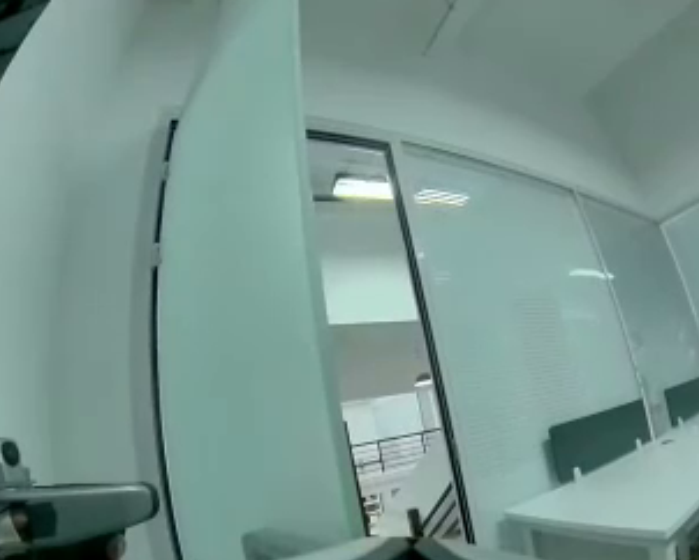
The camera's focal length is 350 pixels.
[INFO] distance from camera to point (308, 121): 1.47 m
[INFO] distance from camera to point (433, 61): 2.08 m
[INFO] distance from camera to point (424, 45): 2.11 m
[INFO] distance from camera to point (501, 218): 1.60 m
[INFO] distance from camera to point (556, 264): 1.58 m
